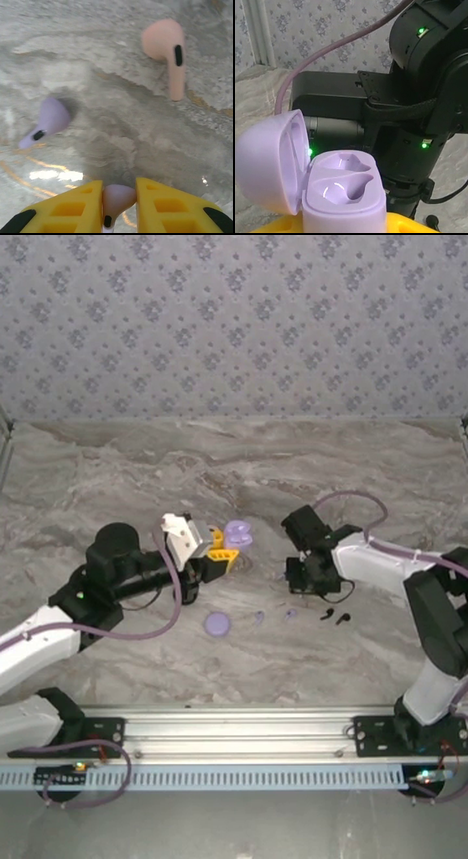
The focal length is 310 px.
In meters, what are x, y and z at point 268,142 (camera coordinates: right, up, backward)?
(-0.019, -0.006, -0.068)

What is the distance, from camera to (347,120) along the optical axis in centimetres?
21.9

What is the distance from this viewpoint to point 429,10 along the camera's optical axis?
206mm

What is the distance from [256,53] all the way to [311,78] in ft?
2.309

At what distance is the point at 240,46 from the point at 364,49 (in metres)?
0.331

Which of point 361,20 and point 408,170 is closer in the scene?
point 408,170

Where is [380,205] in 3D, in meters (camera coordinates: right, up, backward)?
(0.006, -0.020, -0.070)

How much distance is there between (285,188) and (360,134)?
0.505 ft

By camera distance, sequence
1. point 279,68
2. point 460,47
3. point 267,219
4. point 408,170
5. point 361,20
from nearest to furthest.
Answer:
point 460,47, point 408,170, point 267,219, point 361,20, point 279,68

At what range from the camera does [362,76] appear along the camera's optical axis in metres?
0.241

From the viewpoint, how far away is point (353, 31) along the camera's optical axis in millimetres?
750

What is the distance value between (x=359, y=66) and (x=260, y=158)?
0.743m

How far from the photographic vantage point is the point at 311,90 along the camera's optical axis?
0.677 feet

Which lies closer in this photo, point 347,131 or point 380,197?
point 380,197

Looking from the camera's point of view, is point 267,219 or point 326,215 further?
point 267,219

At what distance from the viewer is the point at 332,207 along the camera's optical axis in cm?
6.8

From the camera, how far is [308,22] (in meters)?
0.785

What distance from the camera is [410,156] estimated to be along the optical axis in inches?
9.24

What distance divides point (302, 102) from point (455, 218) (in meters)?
0.296

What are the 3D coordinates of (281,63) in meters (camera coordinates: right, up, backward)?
(-0.202, 0.151, -0.889)

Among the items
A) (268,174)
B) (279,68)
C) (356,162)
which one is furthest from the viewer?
(279,68)

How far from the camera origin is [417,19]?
21.2 centimetres

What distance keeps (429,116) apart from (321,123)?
0.072 meters
